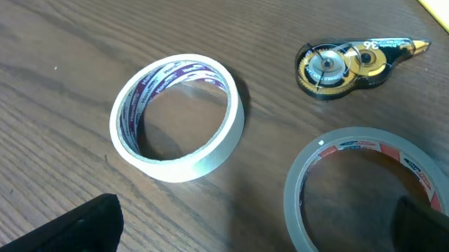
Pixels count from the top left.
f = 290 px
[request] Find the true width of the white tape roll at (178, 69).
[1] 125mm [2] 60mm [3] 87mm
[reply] [3]
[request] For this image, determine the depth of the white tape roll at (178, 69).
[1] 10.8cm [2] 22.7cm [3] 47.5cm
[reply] [2]
